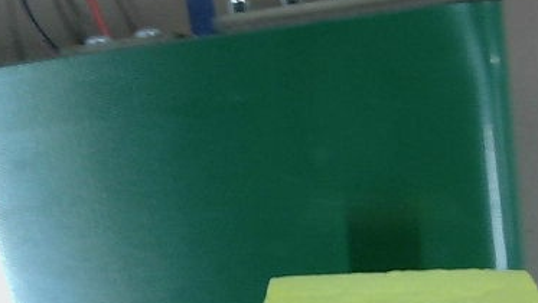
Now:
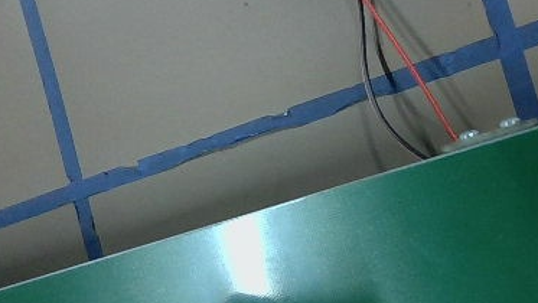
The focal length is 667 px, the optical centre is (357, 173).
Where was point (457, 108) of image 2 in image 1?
[124, 9]
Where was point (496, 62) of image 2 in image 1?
out of view
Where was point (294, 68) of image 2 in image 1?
out of view
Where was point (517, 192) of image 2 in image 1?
[139, 114]
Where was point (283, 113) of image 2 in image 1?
out of view
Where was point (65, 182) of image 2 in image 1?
out of view
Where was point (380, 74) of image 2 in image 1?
out of view
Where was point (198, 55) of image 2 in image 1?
out of view
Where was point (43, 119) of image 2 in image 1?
out of view
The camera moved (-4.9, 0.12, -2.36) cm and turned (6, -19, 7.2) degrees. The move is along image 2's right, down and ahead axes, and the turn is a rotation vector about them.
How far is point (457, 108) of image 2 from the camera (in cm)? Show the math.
In image 1: (124, 9)
Lens distortion: small
With the camera's turn undone = (124, 9) rotated by (-6, 19, -7.2) degrees = (343, 104)
Shift in x = 343 - 457 = -114 px
Pixels from centre = 343 - 357 = -14 px
Depth = (focal length * move right - pixels from centre * move ahead) / shift = (667 * (-4.9) - (-14) * (-2.36)) / (-114) = (-3268.3 - 33.04) / (-114) = -3301.34 / (-114) = 29.0 cm
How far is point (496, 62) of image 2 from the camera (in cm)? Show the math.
In image 1: out of view, so can't triangulate
Depth: about 28.5 cm
